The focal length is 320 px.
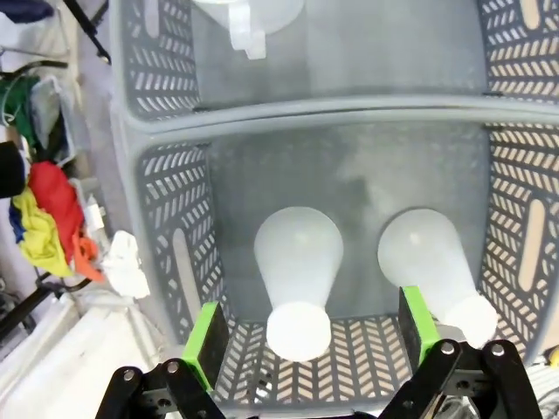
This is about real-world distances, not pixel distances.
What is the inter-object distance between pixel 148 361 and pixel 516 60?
1.79m

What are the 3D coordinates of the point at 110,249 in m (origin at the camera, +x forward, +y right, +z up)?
(1.258, -0.755, -0.154)

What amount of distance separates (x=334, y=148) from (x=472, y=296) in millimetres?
171

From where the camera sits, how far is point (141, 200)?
18.2 centimetres

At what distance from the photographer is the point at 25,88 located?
3.225 ft

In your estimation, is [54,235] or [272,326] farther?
[54,235]

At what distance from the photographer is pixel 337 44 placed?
250mm

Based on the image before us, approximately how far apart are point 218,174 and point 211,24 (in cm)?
14.4

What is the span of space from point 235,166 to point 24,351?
154.6 centimetres

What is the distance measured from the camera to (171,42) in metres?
0.22

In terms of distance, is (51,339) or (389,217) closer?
(389,217)

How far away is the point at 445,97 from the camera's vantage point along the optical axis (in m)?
0.15

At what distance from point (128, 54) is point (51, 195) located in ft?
4.03

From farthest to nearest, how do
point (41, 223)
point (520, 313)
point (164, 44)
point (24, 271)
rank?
point (24, 271) > point (41, 223) > point (520, 313) > point (164, 44)

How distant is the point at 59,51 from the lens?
1076 millimetres

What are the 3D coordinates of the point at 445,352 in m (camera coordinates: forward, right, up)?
(0.088, 0.054, -0.045)

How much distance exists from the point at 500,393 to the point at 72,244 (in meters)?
1.38

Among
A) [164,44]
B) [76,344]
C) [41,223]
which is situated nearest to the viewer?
[164,44]

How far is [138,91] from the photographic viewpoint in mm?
173

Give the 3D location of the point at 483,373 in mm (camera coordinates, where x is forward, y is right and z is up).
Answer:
(79, 66, -52)

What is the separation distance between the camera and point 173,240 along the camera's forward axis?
0.723 feet

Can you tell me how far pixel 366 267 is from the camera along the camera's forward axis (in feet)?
1.02
